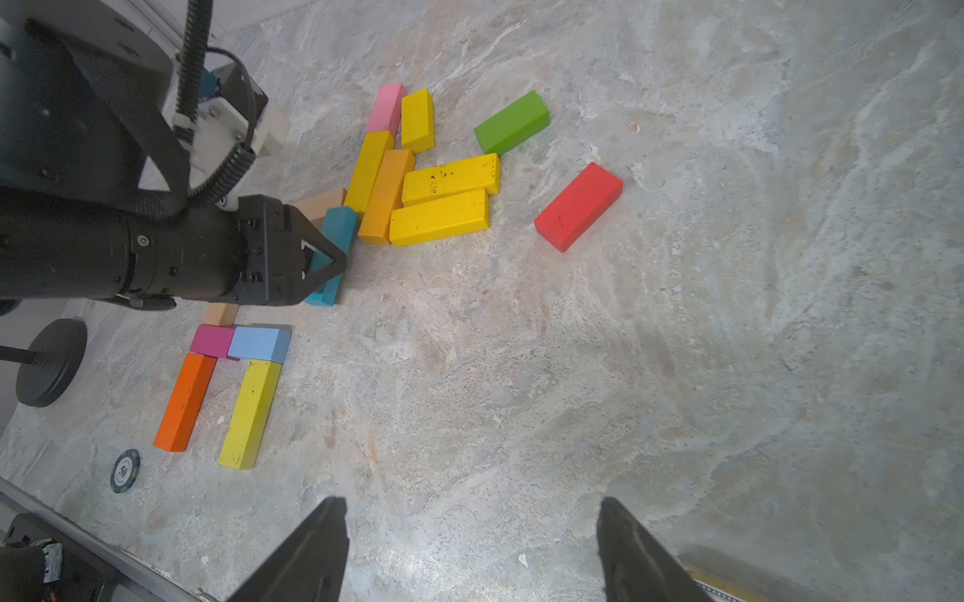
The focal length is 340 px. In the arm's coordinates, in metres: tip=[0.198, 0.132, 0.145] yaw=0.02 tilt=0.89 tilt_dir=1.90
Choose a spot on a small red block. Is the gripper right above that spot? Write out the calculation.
Small red block: pixel (594, 191)
Going straight down, the gripper lands at: (545, 482)
Offset right in the image ≈ 0.053 m
Offset up in the image ≈ 0.185 m
Image right, in the arm's axes = (cos(yaw), sin(yaw)) = (cos(0.02), sin(0.02)) = (1.000, 0.020)
Image up, in the arm's axes = (-sin(yaw), cos(yaw)) = (-0.020, 1.000)
Move = offset right × image right + offset up × image up = 0.053 × (1.000, 0.020) + 0.185 × (-0.020, 1.000) = (0.049, 0.186) m
Target = tip + move = (0.198, 0.132) + (0.049, 0.186) = (0.247, 0.318) m
Length of the move = √(0.049² + 0.186²) = 0.192 m
Lined up (within 0.02 m)? 0.192 ≥ 0.02, so no
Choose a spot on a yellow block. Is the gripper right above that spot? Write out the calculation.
Yellow block: pixel (242, 442)
Going straight down, the gripper lands at: (545, 482)
Offset right in the image ≈ -0.255 m
Offset up in the image ≈ 0.024 m
Image right, in the arm's axes = (cos(yaw), sin(yaw)) = (cos(0.02), sin(0.02)) = (1.000, 0.020)
Image up, in the arm's axes = (-sin(yaw), cos(yaw)) = (-0.020, 1.000)
Move = offset right × image right + offset up × image up = -0.255 × (1.000, 0.020) + 0.024 × (-0.020, 1.000) = (-0.255, 0.019) m
Target = tip + move = (0.198, 0.132) + (-0.255, 0.019) = (-0.057, 0.151) m
Length of the move = √((-0.255)² + 0.019²) = 0.256 m
Lined up (within 0.02 m)? 0.256 ≥ 0.02, so no
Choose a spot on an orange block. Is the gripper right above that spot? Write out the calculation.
Orange block: pixel (175, 429)
Going straight down, the gripper lands at: (545, 482)
Offset right in the image ≈ -0.347 m
Offset up in the image ≈ 0.036 m
Image right, in the arm's axes = (cos(yaw), sin(yaw)) = (cos(0.02), sin(0.02)) = (1.000, 0.020)
Image up, in the arm's axes = (-sin(yaw), cos(yaw)) = (-0.020, 1.000)
Move = offset right × image right + offset up × image up = -0.347 × (1.000, 0.020) + 0.036 × (-0.020, 1.000) = (-0.348, 0.029) m
Target = tip + move = (0.198, 0.132) + (-0.348, 0.029) = (-0.150, 0.161) m
Length of the move = √((-0.348)² + 0.029²) = 0.349 m
Lined up (within 0.02 m)? 0.349 ≥ 0.02, so no
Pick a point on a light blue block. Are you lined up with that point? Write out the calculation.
Light blue block: pixel (256, 343)
Going straight down, the gripper lands at: (545, 482)
Offset right in the image ≈ -0.259 m
Offset up in the image ≈ 0.106 m
Image right, in the arm's axes = (cos(yaw), sin(yaw)) = (cos(0.02), sin(0.02)) = (1.000, 0.020)
Image up, in the arm's axes = (-sin(yaw), cos(yaw)) = (-0.020, 1.000)
Move = offset right × image right + offset up × image up = -0.259 × (1.000, 0.020) + 0.106 × (-0.020, 1.000) = (-0.261, 0.101) m
Target = tip + move = (0.198, 0.132) + (-0.261, 0.101) = (-0.063, 0.233) m
Length of the move = √((-0.261)² + 0.101²) = 0.280 m
Lined up (within 0.02 m)? 0.280 ≥ 0.02, so no
